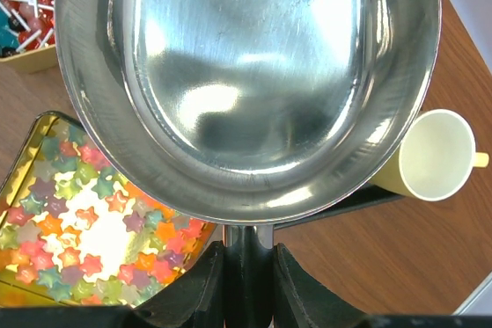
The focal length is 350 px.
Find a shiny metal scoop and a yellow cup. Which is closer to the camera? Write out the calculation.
Shiny metal scoop: pixel (248, 105), depth: about 12.1 cm
Yellow cup: pixel (434, 160), depth: about 31.2 cm
Comparison: 12.1 < 31.2
Closer to the camera: shiny metal scoop
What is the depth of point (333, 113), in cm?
12.3
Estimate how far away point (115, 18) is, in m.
0.113
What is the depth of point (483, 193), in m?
0.460
